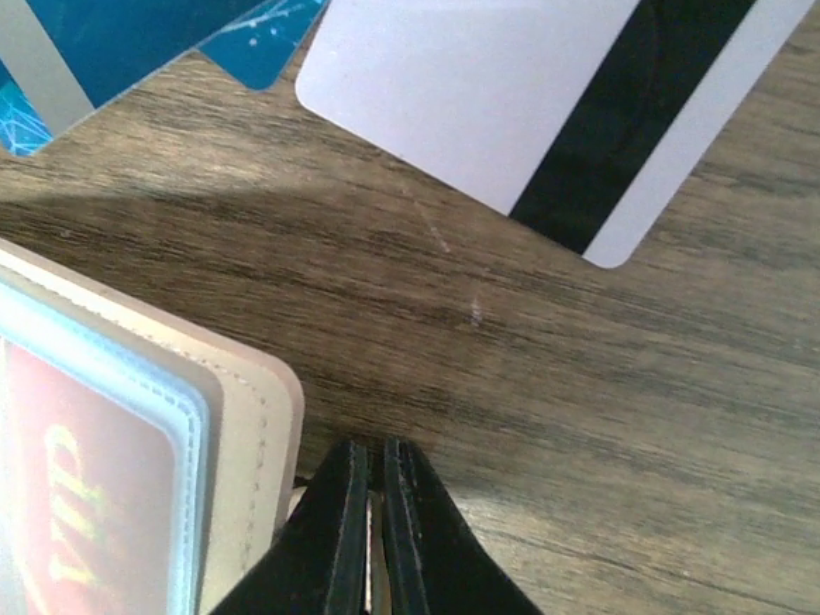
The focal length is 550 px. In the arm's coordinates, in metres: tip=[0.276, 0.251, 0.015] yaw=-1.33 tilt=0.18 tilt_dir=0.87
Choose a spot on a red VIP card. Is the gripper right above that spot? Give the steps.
Red VIP card: pixel (64, 477)
Going straight down, the gripper lands at: (376, 471)
Error right in the image ~ -0.049 m
Error up in the image ~ 0.004 m
Image right, in the arm's axes = (cos(yaw), sin(yaw)) = (cos(-1.33), sin(-1.33)) = (0.238, -0.971)
Image up, in the arm's axes = (-sin(yaw), cos(yaw)) = (0.971, 0.238)
Move = error right * image right + error up * image up = -0.049 * (0.238, -0.971) + 0.004 * (0.971, 0.238) = (-0.008, 0.049) m
New position = tip + move = (0.276, 0.251) + (-0.008, 0.049) = (0.268, 0.300) m
Length of the move = sqrt((-0.008)**2 + 0.049**2) = 0.050 m
Lined up (within 0.02 m)? 0.050 >= 0.02, so no
